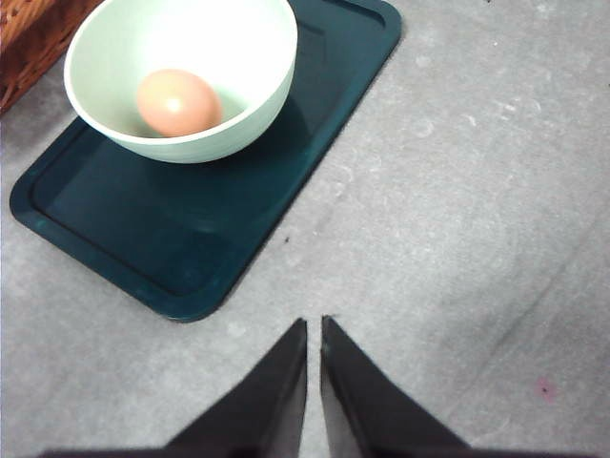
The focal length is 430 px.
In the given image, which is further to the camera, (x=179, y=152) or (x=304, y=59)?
(x=304, y=59)

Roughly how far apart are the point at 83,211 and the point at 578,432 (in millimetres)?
303

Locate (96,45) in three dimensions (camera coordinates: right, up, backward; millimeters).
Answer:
(-128, 108, -256)

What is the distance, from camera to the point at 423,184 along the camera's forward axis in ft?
0.881

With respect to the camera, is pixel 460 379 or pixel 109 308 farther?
pixel 109 308

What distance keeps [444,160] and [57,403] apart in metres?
0.263

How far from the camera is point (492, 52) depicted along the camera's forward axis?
305 mm

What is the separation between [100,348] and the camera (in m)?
0.242

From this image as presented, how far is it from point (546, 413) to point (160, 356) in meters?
0.202

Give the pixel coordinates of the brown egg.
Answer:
[176, 101]

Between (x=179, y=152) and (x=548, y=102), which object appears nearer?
(x=179, y=152)

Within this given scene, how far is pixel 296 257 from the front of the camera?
0.256m

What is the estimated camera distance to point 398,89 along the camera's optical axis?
0.299 metres

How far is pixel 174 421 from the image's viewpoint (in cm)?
22.5

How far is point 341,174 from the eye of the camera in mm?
276

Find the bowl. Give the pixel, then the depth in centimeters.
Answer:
(239,86), 29.5 centimeters

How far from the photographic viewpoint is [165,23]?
28.5 cm

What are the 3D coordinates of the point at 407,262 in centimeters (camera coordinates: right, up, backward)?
(5.5, -2.0, -25.0)

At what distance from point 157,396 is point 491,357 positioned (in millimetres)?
177

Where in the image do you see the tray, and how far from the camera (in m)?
(144, 230), 0.266 m
